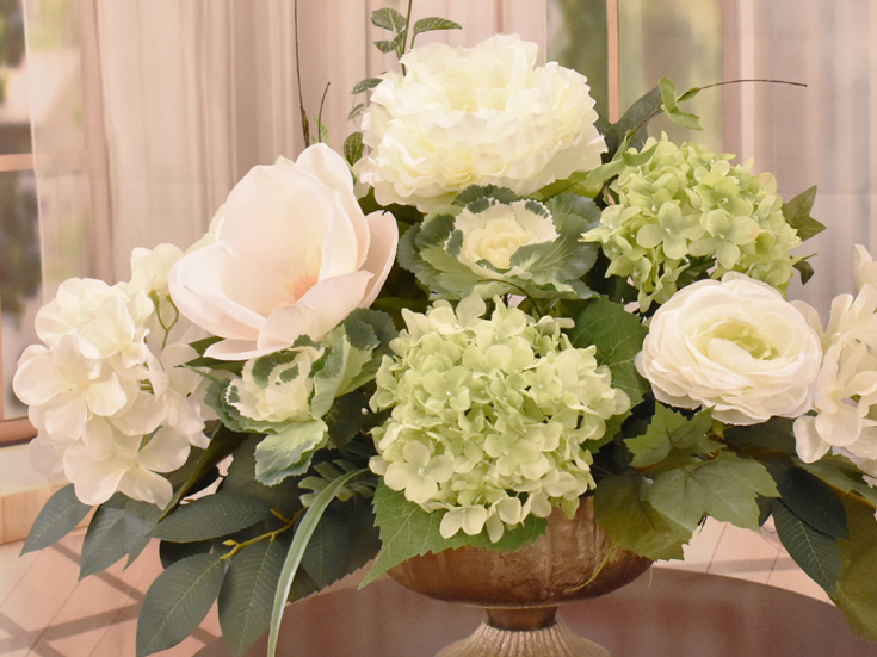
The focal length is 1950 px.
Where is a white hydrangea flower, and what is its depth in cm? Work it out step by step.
Location: (113, 384)
Edge pixels: (104, 501), (135, 250)
Size in pixels = √((135 − 104)² + (501 − 250)²) = 253 px
Actual size ≈ 15.3 cm
Distance = focal length × actual size / size in pixels = 1950 × 15.3 / 253 = 117.9 cm
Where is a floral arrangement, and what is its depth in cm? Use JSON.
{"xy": [487, 353], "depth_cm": 111.2}
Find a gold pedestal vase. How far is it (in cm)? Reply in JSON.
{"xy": [525, 620], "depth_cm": 132.4}
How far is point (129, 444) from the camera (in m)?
1.19
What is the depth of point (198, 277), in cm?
115.5
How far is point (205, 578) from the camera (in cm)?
119.1
